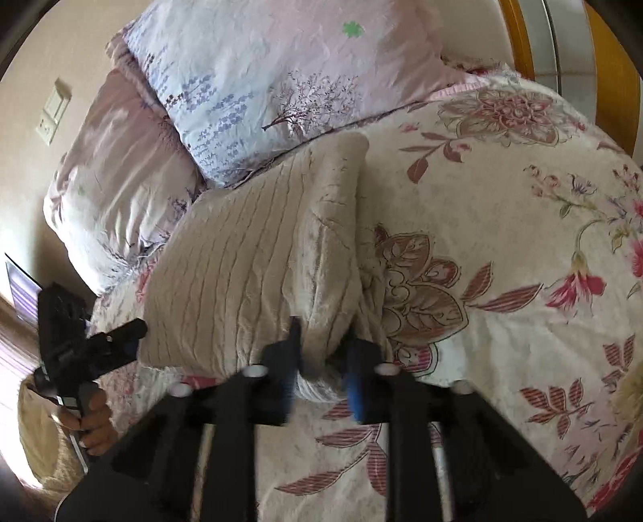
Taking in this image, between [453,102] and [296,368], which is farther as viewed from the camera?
[453,102]

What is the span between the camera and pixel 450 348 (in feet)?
0.393

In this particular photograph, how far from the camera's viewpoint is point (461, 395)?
0.060 meters

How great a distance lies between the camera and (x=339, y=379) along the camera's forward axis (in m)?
0.107

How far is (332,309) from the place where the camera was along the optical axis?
0.361 feet

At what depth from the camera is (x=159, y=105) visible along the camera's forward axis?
28.4cm

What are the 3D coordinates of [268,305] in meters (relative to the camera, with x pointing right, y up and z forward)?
(-0.030, -0.026, 0.139)

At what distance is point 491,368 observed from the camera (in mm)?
102

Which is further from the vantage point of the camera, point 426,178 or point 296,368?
point 426,178

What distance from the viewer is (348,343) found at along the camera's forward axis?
99mm

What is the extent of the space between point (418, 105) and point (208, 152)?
0.313 meters

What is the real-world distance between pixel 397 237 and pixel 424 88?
24.6 cm

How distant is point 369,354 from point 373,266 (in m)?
0.086

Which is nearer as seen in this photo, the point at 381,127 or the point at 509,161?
the point at 509,161

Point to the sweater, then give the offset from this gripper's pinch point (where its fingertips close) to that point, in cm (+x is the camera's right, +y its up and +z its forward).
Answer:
(249, 261), offset (-4.8, 3.6, 3.0)

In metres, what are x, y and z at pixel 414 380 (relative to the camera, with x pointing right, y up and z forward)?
(0.030, -0.039, 0.070)

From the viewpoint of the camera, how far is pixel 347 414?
0.127m

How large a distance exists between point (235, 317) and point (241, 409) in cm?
8.9
